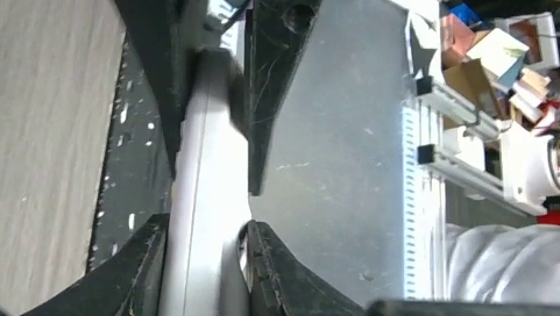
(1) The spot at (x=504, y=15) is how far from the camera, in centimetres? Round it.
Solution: 324 cm
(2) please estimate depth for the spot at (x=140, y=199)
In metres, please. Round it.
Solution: 0.42 m
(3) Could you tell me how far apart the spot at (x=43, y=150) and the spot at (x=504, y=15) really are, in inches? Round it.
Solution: 132 in
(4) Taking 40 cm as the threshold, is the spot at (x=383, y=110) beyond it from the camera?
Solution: yes
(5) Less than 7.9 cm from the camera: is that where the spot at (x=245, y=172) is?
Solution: no
